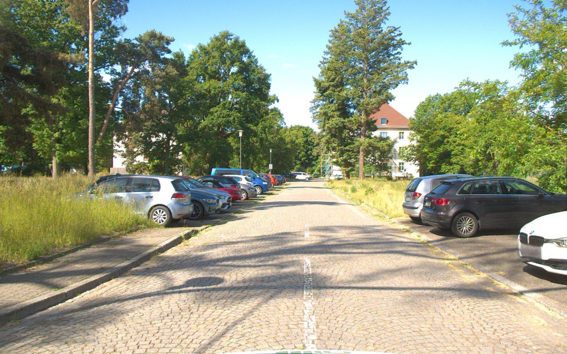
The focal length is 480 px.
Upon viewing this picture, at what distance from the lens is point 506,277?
767 centimetres

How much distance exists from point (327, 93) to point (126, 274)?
2789 inches

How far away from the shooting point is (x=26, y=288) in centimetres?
648

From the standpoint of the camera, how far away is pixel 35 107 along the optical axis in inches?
564

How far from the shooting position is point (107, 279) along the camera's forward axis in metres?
7.19

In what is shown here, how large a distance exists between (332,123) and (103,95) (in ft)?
113

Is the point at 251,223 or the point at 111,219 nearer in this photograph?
the point at 111,219

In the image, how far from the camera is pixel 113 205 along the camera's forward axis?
12254mm

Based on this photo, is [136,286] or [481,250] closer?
[136,286]

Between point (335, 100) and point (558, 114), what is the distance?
59.2 m

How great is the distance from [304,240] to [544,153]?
9.01m

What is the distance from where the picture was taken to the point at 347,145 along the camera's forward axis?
79063 millimetres

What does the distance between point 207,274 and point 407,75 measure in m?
69.7

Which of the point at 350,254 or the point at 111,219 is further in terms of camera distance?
the point at 111,219

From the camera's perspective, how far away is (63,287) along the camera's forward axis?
6.45 metres

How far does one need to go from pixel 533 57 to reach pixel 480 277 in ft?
38.9

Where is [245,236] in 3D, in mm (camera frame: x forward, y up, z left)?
(12382, -1539, 1101)

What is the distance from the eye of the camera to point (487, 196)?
11893 millimetres

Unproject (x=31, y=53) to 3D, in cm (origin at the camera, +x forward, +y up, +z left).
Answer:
(1411, 341, 761)

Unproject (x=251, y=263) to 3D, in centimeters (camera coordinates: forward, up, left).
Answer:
(850, -152, 66)

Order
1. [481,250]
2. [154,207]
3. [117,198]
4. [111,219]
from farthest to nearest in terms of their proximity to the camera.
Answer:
1. [154,207]
2. [117,198]
3. [111,219]
4. [481,250]

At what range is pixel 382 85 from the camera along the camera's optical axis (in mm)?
74512

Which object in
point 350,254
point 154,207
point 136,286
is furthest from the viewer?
point 154,207
